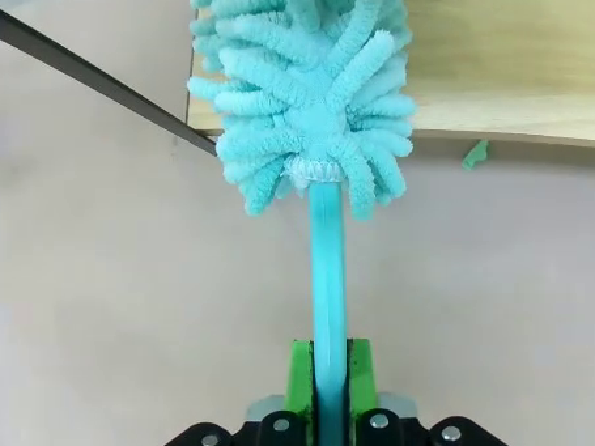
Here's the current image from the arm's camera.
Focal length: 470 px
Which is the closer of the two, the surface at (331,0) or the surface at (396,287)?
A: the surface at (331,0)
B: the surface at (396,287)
A
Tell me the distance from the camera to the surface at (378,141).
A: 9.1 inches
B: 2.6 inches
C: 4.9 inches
C
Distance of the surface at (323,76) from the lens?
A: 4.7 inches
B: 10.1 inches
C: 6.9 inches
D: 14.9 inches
A
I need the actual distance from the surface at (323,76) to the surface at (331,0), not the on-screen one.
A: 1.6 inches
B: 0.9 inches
B
